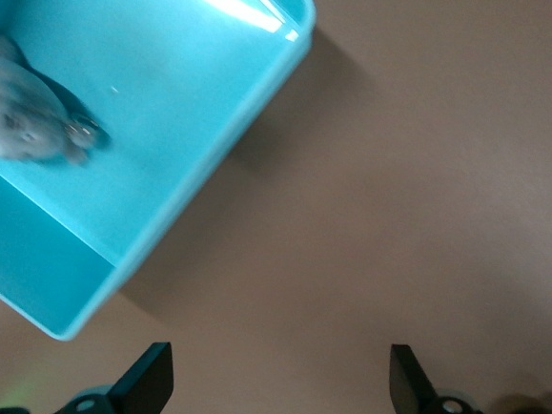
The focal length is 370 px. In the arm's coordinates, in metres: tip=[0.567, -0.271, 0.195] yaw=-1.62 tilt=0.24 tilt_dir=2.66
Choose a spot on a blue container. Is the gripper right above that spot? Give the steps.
Blue container: at (174, 71)
Where the gripper would land: (314, 228)
Offset right in the picture: about -0.121 m
Offset up in the picture: about 0.143 m
Picture right, in the arm's axes = (cos(yaw), sin(yaw)) = (cos(-1.62), sin(-1.62)) = (-0.049, -0.999)
Picture up, in the arm's axes = (-sin(yaw), cos(yaw)) = (0.999, -0.049)
Move = offset right * picture right + offset up * picture up = -0.121 * (-0.049, -0.999) + 0.143 * (0.999, -0.049) = (0.149, 0.114) m
Goal = tip + move = (0.567, -0.271) + (0.149, 0.114) = (0.716, -0.157) m
Length of the move = sqrt(0.149^2 + 0.114^2) = 0.188 m
Lined up (within 0.02 m)? 0.188 >= 0.02, so no
